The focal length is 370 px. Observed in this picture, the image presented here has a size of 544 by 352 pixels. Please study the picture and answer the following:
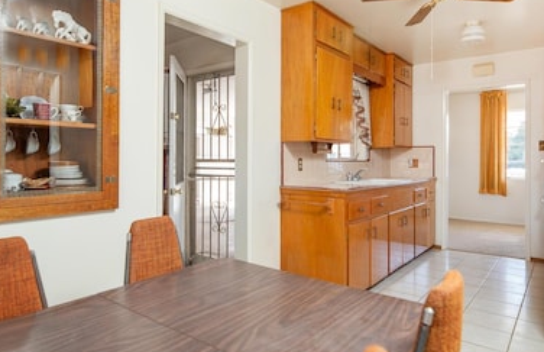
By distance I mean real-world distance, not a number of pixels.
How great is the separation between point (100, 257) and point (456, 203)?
701 cm

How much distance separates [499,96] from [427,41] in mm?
3375

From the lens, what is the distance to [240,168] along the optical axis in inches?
116

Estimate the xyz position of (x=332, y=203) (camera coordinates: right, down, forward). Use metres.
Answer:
(0.47, 0.22, 2.99)

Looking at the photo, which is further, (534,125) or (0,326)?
(534,125)

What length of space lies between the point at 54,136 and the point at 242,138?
1.47m

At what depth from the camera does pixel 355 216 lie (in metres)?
3.09

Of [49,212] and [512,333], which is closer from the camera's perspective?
[49,212]

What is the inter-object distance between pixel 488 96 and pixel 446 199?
2.89 metres

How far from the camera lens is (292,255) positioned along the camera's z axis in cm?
322

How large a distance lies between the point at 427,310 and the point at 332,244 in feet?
7.55

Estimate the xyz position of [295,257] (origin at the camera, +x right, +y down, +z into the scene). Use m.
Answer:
(0.19, 0.69, 3.20)

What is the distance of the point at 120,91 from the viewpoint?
197 centimetres

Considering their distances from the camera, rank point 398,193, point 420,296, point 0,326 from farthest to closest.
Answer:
point 398,193
point 420,296
point 0,326

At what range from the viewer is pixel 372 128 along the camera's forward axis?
16.0 feet

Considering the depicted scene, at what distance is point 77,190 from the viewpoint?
1.80 m

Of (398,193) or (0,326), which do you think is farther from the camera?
(398,193)

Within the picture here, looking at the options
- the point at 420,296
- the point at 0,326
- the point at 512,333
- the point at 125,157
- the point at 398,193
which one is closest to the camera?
the point at 0,326

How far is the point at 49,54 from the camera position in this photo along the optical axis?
175cm

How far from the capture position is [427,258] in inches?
183

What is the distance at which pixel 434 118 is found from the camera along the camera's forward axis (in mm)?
5049

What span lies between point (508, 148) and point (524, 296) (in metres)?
4.28

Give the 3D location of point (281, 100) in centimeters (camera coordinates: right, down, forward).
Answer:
(7, -68, 329)
